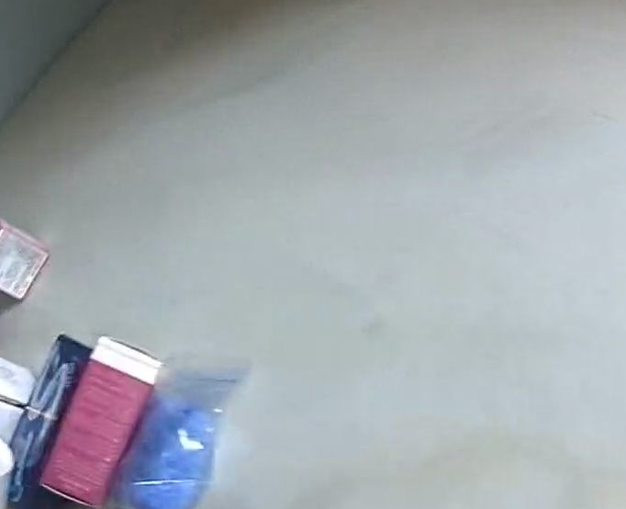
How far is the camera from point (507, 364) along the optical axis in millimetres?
181

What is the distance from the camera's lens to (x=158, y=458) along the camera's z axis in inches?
8.12

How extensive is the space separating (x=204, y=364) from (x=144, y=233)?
10.8 cm

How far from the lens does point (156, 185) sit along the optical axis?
0.339 metres

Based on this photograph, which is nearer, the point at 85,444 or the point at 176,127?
the point at 85,444

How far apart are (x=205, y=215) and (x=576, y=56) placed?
20.5cm

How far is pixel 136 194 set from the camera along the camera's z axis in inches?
13.67

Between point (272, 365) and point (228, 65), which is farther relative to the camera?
point (228, 65)

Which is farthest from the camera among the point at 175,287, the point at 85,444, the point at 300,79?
the point at 300,79

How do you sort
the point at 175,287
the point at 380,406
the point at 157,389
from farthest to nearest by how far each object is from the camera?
the point at 175,287 > the point at 157,389 > the point at 380,406

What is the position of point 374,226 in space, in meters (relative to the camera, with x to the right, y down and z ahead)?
(0.026, -0.012, 0.237)

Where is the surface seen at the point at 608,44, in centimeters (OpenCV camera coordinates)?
(13.6, -10.3, 22.2)

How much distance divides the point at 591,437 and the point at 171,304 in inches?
8.07

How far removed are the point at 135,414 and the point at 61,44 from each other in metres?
0.565

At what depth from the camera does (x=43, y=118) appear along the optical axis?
0.522m

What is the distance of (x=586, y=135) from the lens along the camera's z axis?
8.15 inches

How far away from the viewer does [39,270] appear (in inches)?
14.57

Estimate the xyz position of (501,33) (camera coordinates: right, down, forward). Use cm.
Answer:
(9.5, -11.3, 25.6)

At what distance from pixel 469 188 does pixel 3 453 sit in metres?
0.248

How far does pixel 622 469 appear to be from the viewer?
0.475 feet

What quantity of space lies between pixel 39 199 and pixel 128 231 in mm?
155

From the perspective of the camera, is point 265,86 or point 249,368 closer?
point 249,368

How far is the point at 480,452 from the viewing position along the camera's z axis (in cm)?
17.0
